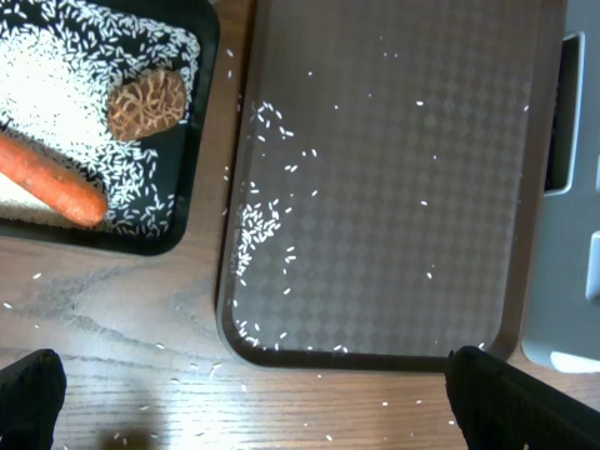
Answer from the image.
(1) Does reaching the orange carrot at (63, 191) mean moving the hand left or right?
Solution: Left
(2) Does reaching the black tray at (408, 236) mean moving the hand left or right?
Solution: Right
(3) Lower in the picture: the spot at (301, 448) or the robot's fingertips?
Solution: The spot at (301, 448)
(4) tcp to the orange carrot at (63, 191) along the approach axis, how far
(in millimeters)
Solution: About 185 millimeters
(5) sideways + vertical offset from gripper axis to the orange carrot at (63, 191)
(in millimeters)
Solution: Left by 131 millimeters, down by 28 millimeters
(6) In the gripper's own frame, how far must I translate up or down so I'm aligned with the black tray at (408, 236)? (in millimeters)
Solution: Down by 100 millimeters
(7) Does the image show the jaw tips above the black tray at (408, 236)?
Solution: No
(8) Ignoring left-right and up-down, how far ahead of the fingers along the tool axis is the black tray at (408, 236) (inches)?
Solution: About 10.1 inches
